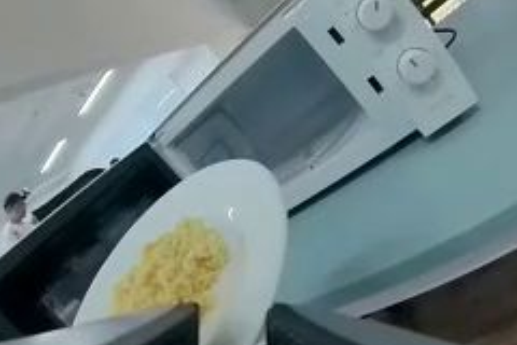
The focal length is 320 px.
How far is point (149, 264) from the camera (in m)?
0.159
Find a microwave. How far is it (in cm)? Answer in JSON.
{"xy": [345, 72], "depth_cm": 40.2}
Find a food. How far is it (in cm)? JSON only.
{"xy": [177, 268], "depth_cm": 14.9}
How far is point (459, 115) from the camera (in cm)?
37.1
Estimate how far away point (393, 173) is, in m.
0.395
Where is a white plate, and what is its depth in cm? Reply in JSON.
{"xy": [235, 195], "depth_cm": 15.1}
